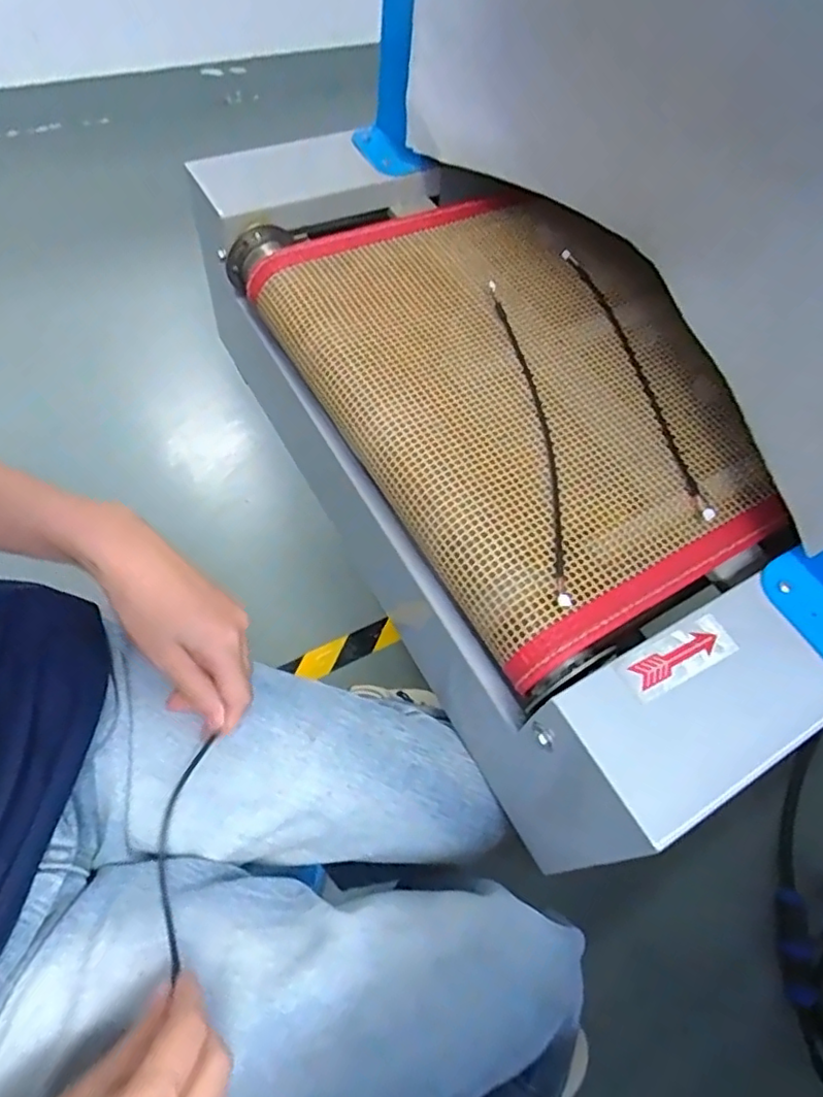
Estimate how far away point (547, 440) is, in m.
0.432
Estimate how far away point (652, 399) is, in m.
0.475
